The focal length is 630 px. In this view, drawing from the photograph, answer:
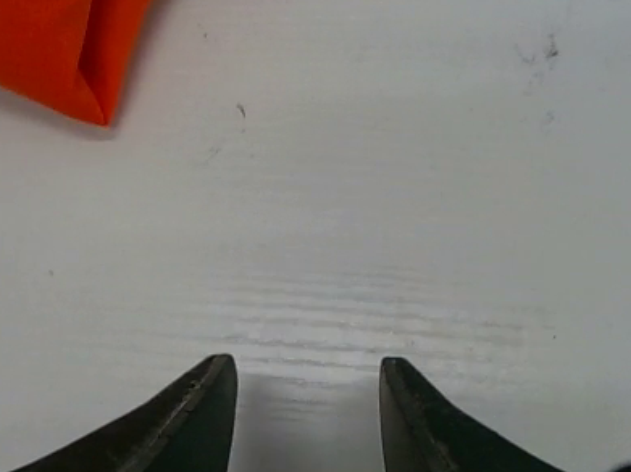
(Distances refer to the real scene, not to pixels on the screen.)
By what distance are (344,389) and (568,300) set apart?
0.07 m

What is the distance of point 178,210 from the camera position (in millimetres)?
187

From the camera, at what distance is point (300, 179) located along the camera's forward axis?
18.8 centimetres

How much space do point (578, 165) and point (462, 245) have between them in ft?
0.14

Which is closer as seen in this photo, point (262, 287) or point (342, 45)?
point (262, 287)

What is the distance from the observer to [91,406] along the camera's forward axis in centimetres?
17.1

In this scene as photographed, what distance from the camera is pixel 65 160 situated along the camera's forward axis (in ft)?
0.64

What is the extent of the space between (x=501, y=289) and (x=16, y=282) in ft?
0.45

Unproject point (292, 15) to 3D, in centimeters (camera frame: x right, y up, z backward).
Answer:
(-0.7, 6.9, -20.5)

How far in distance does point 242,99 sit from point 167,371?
0.278ft

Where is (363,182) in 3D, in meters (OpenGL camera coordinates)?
(0.014, 0.015, -0.187)

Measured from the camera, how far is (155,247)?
18.4 centimetres

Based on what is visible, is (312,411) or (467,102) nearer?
(312,411)

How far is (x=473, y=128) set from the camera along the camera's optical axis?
190 millimetres

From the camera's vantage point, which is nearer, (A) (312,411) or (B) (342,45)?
(A) (312,411)

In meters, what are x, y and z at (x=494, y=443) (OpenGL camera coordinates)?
(0.026, -0.030, -0.088)

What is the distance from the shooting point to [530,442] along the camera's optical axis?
0.532 feet

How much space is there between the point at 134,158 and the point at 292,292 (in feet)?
0.21

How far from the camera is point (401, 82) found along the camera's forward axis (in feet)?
0.64

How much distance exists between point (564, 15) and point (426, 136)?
0.06 metres

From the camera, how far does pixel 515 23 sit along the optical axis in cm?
20.0
